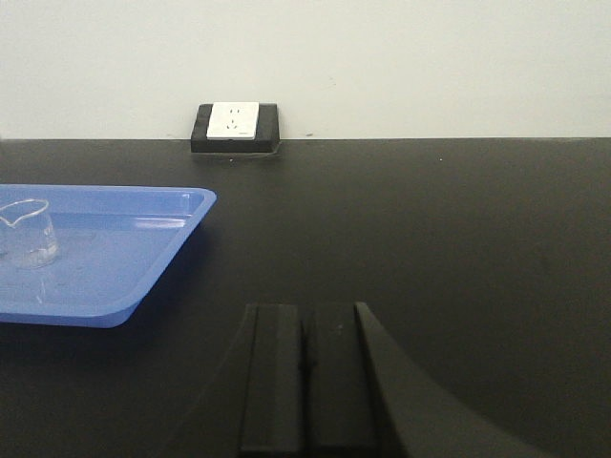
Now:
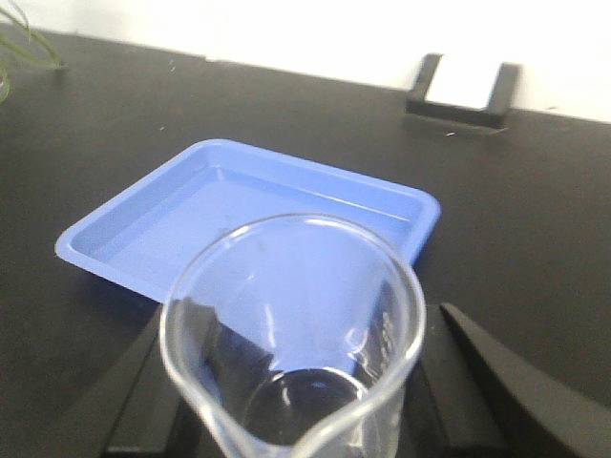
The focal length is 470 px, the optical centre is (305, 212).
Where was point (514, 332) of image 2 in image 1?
[282, 266]
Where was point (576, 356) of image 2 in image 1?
[330, 269]
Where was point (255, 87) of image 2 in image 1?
[39, 153]
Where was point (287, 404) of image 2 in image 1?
out of view
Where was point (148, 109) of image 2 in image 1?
out of view
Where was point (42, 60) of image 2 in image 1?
out of view
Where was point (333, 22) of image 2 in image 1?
[111, 87]
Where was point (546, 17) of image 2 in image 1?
[284, 63]
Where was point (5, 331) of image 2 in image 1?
out of view
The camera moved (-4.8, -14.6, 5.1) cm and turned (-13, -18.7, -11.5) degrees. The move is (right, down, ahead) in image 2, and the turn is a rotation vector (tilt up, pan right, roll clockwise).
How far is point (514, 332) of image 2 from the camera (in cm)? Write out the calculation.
In image 1: (282, 266)
Lens distortion: small
Without the rotation = (282, 266) rotated by (13, 18.7, 11.5) degrees = (439, 169)
Parallax in y = 169 - 332 = -163 px
Pixels from centre = 169 - 212 = -43 px
Depth = (focal length · move down - pixels from centre · move ahead) / parallax = (470 · (-14.6) - (-43) · 5.1) / (-163) = (-6862 - (-219.3)) / (-163) = -6642.7 / (-163) = 40.8 cm
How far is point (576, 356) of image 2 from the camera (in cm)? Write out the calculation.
In image 1: (330, 269)
Lens distortion: small
Without the rotation = (330, 269) rotated by (13, 18.7, 11.5) degrees = (490, 182)
Parallax in y = 182 - 356 = -174 px
Pixels from centre = 182 - 212 = -30 px
Depth = (focal length · move down - pixels from centre · move ahead) / parallax = (470 · (-14.6) - (-30) · 5.1) / (-174) = (-6862 - (-153)) / (-174) = -6709 / (-174) = 38.6 cm
